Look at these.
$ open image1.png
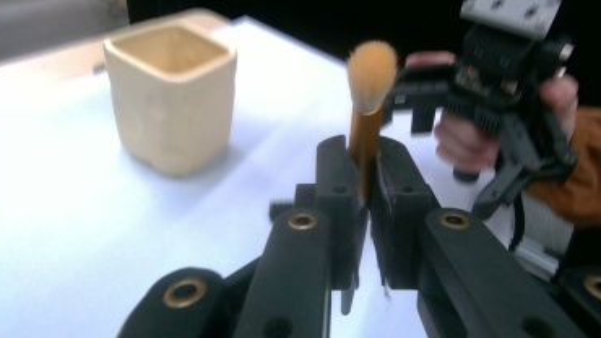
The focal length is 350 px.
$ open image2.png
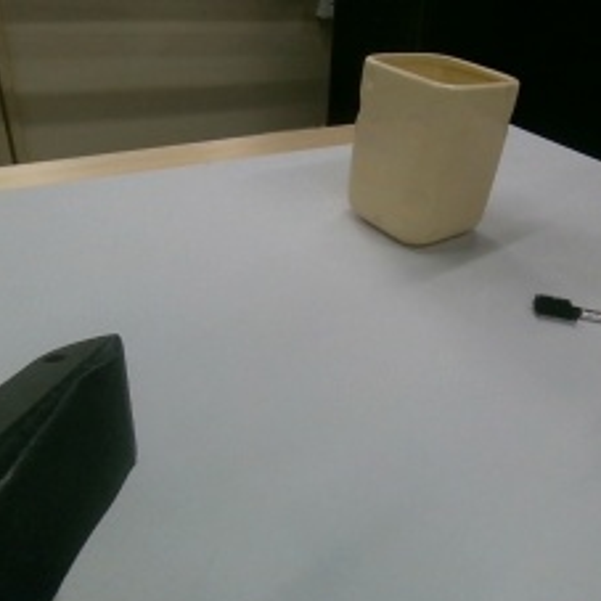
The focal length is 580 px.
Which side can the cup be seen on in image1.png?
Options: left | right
left
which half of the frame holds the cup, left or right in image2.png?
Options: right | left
right
